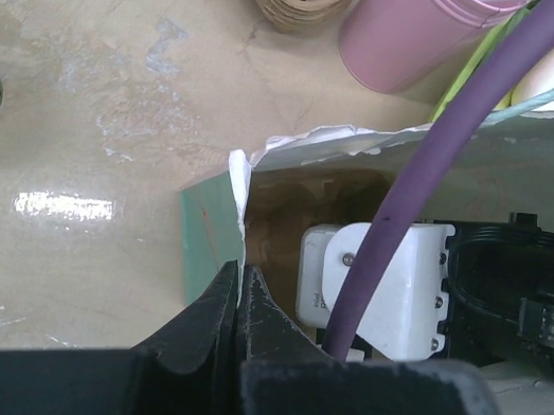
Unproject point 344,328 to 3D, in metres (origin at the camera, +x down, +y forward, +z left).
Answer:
(0.031, 0.105, -0.017)

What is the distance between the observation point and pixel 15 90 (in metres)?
0.350

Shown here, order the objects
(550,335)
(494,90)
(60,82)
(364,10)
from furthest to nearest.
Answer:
1. (364,10)
2. (60,82)
3. (550,335)
4. (494,90)

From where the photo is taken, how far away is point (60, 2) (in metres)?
0.370

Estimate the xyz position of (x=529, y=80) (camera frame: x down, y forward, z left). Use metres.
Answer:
(-0.126, 0.415, -0.252)

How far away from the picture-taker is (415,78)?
1.366 ft

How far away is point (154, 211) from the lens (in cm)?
36.8

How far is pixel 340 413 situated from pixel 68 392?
0.82 inches

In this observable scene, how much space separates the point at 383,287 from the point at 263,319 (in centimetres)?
7.4

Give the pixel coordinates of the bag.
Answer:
(208,250)

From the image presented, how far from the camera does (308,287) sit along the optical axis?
167 millimetres

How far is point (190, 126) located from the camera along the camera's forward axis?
38.6 cm

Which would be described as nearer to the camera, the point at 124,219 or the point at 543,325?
the point at 543,325

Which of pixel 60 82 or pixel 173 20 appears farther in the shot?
pixel 173 20

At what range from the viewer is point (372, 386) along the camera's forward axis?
0.032 meters

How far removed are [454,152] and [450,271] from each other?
119 millimetres

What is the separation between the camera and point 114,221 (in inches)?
14.10

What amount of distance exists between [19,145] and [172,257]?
6.39 inches
